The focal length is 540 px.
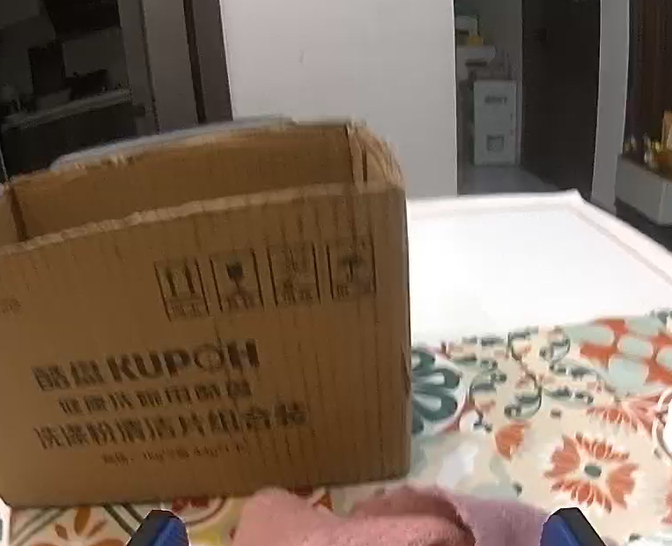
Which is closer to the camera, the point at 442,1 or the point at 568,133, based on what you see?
the point at 442,1

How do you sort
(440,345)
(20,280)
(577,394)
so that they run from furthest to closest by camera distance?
1. (440,345)
2. (577,394)
3. (20,280)

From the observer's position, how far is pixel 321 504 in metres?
0.249

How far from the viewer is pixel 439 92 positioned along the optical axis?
55.62 inches

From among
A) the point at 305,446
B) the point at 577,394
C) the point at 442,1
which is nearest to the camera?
the point at 305,446

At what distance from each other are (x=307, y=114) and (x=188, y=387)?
4.177ft

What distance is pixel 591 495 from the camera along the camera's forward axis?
23.5 centimetres

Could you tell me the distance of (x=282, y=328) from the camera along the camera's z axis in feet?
0.693

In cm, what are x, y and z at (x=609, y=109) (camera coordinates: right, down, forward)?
(135.1, -87.9, 242.1)

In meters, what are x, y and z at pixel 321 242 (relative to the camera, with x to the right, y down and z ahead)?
(-0.005, -0.011, 0.197)

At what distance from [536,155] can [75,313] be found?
11.593ft

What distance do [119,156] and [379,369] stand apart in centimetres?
21.5

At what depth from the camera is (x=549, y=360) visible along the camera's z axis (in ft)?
1.125

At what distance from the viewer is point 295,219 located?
7.56 inches

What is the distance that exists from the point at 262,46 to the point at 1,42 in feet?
9.429

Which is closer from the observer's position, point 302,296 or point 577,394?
point 302,296

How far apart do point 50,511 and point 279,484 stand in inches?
5.37

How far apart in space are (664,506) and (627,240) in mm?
364

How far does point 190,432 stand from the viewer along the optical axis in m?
0.233

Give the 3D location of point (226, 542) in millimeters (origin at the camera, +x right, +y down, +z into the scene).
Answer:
(-54, 126, 232)

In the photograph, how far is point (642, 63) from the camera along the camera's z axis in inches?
84.18

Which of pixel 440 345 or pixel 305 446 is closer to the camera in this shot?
pixel 305 446

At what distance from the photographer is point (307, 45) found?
1325 mm
